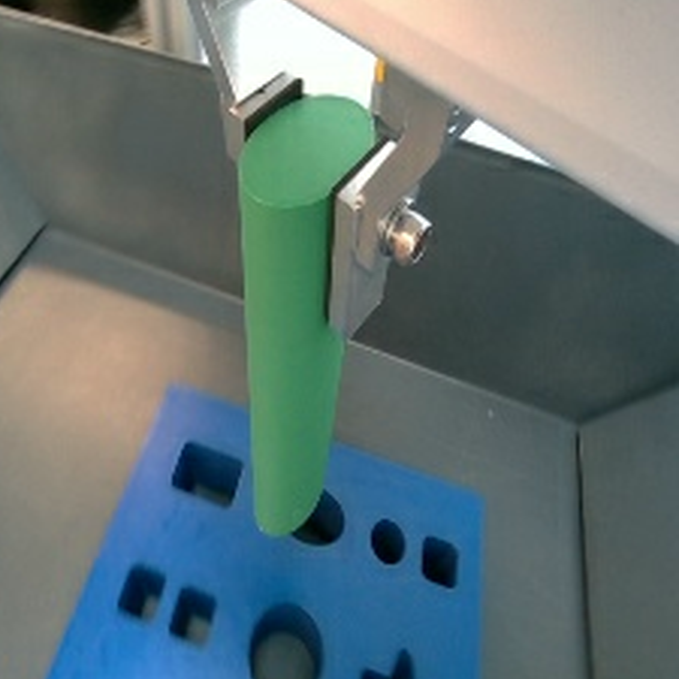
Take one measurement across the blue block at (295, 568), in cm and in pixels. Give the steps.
Physical span ≈ 23.8 cm
Endpoints: (95, 568), (481, 568)
Span in pixels = 481 − 95 = 386 px
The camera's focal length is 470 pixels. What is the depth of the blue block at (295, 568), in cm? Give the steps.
Distance = focal length × physical span ÷ span in pixels = 470 × 23.8 ÷ 386 = 29.0 cm
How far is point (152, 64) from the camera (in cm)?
35.9
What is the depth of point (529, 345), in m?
0.39
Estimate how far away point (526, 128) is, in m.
0.07
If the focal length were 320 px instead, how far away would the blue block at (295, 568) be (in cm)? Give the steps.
Distance = focal length × physical span ÷ span in pixels = 320 × 23.8 ÷ 386 = 19.7 cm
